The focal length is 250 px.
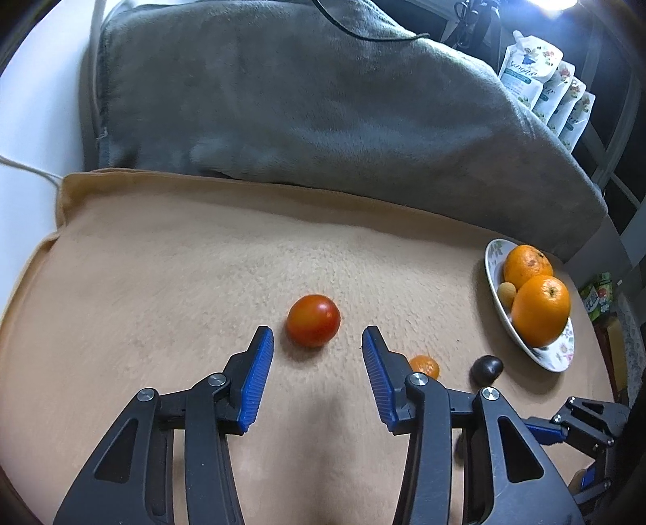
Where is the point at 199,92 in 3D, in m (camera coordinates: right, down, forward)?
(-0.101, -0.150, 0.154)

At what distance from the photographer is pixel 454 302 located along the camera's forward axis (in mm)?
201

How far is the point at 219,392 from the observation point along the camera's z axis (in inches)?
2.77

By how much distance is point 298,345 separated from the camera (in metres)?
0.148

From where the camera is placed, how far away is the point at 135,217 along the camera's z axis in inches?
6.81

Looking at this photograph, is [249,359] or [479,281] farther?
[479,281]

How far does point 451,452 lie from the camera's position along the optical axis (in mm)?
43

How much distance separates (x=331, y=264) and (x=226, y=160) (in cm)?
13.1

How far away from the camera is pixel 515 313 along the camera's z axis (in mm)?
170

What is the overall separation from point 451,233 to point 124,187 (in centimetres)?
34.9

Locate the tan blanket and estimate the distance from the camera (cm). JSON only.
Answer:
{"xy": [162, 262], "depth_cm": 15.7}

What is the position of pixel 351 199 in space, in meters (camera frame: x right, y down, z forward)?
(0.032, -0.066, 0.231)

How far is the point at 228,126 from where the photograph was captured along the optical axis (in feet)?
0.583

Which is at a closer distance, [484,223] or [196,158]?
[196,158]

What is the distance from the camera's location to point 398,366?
0.278ft

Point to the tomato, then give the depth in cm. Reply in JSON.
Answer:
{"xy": [313, 320], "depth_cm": 13.6}

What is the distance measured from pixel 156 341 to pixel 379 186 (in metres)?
0.218

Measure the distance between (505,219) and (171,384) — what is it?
0.391 meters

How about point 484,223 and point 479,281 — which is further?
point 484,223
